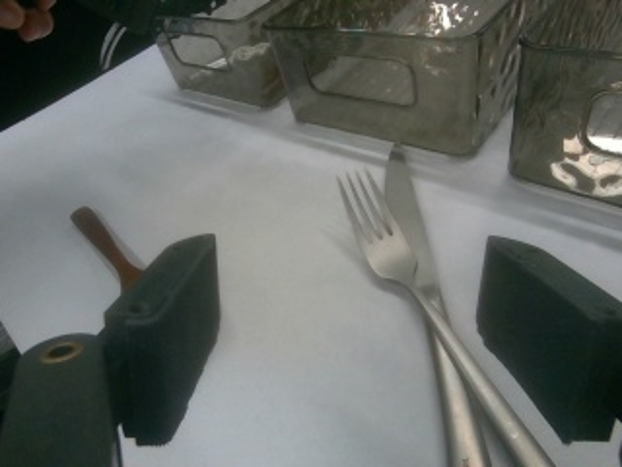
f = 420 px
Compare the depth of the fork at (385,242) and the spot at (345,434); which is closer to the camera? The spot at (345,434).
Hey, which is nearer the camera, the spot at (251,353) or the spot at (333,183)? The spot at (251,353).
What's the distance to the spot at (337,438) from the camera position? 167mm.
For this image, determine the depth of the spot at (306,109). 321mm.
Which is farther away in this picture, the spot at (541,205) or the spot at (321,135)? The spot at (321,135).
Estimate the real-world distance between the fork at (385,242) and the spot at (337,438). 99mm.
What is the direct line distance between the spot at (306,109) and the spot at (321,135)? 23mm.
The spot at (541,205) from the spot at (345,434), distance? 154mm.
